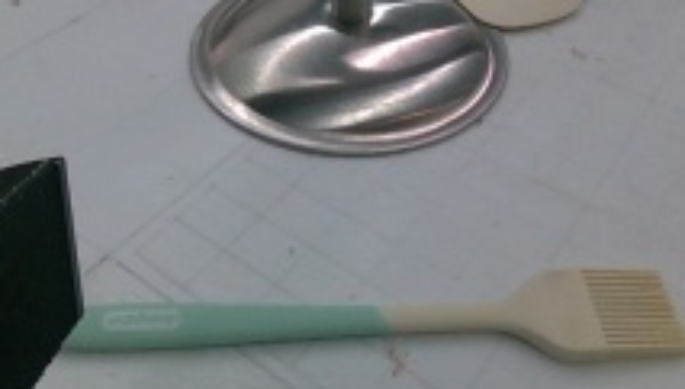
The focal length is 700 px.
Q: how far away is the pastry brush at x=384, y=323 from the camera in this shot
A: 22.3 cm
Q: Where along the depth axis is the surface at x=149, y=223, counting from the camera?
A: 25.2 cm
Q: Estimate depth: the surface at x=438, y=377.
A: 21.4 cm
